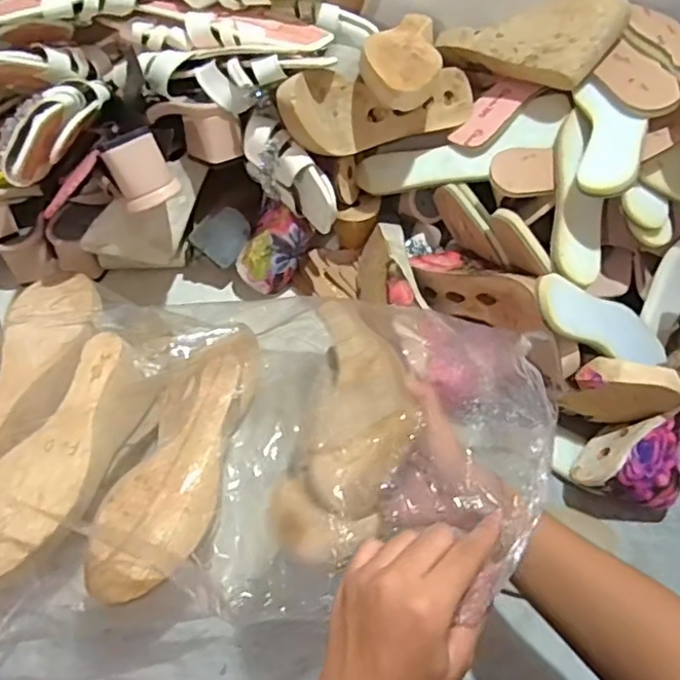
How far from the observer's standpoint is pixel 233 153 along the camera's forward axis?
0.634 metres

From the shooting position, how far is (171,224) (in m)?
0.674

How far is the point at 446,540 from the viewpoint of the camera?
330 mm

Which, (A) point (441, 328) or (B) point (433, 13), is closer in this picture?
(A) point (441, 328)

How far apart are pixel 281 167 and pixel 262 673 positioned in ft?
1.482

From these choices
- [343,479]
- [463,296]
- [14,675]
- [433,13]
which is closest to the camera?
[343,479]

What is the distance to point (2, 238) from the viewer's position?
0.678 m

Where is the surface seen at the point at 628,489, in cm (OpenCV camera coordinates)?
(26.5, 13.7, 55.9)

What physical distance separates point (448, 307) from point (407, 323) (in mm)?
68

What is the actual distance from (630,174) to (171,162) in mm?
451

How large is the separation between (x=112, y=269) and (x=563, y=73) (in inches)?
20.97

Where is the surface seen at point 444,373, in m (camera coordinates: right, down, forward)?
(0.101, 0.032, 0.595)

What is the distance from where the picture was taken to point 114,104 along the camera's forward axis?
68.6 cm

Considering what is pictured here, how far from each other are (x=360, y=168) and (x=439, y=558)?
1.595 ft

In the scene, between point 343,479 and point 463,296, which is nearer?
point 343,479

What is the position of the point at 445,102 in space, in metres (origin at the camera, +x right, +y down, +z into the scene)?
(0.116, -0.261, 0.672)

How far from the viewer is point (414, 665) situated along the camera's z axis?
0.295 m

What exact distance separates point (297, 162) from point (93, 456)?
1.052ft

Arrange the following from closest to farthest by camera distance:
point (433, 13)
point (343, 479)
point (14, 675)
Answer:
point (343, 479) → point (14, 675) → point (433, 13)

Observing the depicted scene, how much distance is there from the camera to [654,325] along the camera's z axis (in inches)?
25.44

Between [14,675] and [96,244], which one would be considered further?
[96,244]

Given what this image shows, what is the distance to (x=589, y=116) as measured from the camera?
0.613m

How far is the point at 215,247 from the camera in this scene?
0.700 m
